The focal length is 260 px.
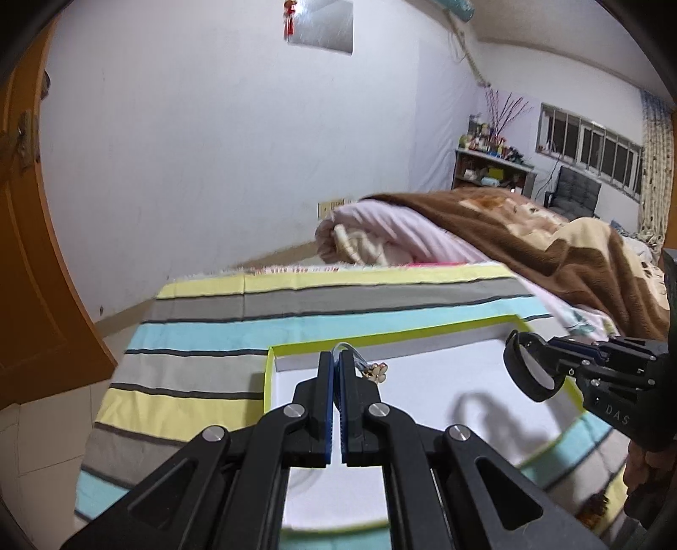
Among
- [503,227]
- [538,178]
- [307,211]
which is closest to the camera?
[503,227]

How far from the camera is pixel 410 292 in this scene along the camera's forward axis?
33.9 centimetres

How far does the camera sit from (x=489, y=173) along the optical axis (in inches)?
76.34

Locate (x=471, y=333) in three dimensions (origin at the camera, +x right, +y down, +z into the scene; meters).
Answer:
(0.149, 0.047, 0.253)

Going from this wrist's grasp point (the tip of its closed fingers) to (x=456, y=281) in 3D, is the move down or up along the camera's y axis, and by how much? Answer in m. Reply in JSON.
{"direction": "up", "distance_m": 0.048}

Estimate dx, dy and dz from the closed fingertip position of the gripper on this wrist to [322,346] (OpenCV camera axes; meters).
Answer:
(-0.010, 0.014, 0.095)

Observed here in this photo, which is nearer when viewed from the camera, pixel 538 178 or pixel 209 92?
pixel 209 92

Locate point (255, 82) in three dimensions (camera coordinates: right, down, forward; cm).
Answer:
(-34.1, -89.7, 81.8)

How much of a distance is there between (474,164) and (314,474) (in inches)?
104.23

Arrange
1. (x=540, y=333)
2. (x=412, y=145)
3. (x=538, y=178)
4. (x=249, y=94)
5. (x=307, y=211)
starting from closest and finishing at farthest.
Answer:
(x=540, y=333) < (x=249, y=94) < (x=307, y=211) < (x=412, y=145) < (x=538, y=178)

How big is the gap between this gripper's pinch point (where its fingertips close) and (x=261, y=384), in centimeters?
12.0

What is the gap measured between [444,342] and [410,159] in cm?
175.4

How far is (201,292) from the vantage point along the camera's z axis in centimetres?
32.6

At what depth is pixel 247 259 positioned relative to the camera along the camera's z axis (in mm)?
1258

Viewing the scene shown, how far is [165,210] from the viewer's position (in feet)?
2.903

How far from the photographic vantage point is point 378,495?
13.7 centimetres

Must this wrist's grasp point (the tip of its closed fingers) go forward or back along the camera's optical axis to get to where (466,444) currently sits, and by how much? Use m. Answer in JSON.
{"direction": "back", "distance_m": 0.074}

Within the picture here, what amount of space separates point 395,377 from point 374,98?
1562 millimetres

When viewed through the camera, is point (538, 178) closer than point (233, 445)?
No

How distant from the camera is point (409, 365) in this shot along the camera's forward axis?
23.8 centimetres

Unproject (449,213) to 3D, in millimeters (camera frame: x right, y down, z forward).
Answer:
(308, -205, 626)

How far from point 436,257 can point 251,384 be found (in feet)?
1.481

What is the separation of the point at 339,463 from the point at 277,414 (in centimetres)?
12.5

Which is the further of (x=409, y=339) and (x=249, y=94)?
(x=249, y=94)

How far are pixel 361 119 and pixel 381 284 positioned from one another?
4.288 feet

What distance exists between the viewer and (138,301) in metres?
0.964

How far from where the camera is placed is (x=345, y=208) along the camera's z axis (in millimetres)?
662
